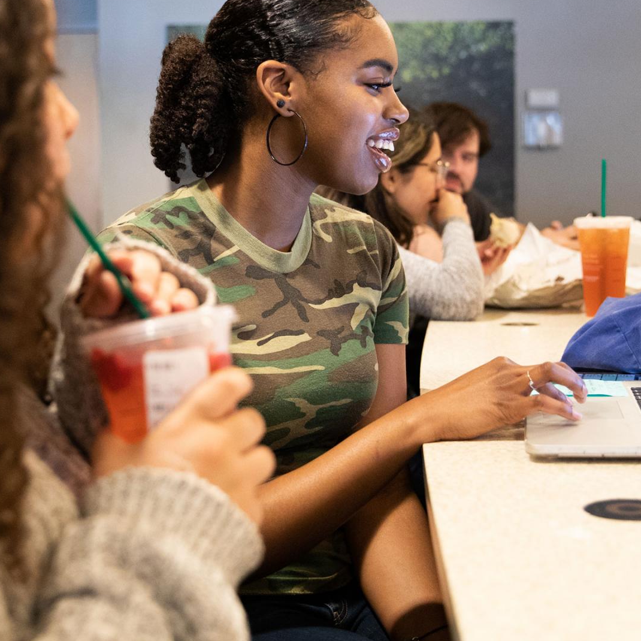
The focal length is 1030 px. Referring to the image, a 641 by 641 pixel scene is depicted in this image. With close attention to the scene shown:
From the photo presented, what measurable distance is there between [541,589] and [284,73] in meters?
0.97

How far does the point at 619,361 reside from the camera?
1.46 metres

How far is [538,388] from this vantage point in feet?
3.97

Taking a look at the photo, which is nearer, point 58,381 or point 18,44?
point 18,44

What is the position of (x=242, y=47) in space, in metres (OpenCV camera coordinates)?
(-0.12, -0.41, 1.54)

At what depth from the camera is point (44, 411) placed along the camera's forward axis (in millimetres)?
803

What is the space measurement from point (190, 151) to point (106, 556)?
41.2 inches

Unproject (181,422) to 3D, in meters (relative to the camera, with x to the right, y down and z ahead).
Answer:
(-0.09, 0.07, 0.68)

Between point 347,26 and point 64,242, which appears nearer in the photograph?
point 64,242

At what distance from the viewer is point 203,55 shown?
61.9 inches

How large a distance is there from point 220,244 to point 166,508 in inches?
31.1

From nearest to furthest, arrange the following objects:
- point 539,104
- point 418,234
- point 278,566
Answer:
1. point 278,566
2. point 418,234
3. point 539,104

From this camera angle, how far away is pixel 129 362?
699 mm

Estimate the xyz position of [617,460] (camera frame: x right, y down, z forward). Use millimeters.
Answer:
(314, 148, 1074)

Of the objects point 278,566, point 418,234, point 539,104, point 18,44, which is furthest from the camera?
point 539,104

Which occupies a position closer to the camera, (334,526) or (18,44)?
(18,44)

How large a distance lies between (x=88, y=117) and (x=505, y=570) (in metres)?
5.20

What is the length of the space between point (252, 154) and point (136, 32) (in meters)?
3.68

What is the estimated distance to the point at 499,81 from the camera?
4.89 m

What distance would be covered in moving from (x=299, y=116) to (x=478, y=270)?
91 centimetres

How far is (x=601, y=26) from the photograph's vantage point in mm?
4852

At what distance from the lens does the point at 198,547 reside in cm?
64

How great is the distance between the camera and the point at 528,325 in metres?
2.14
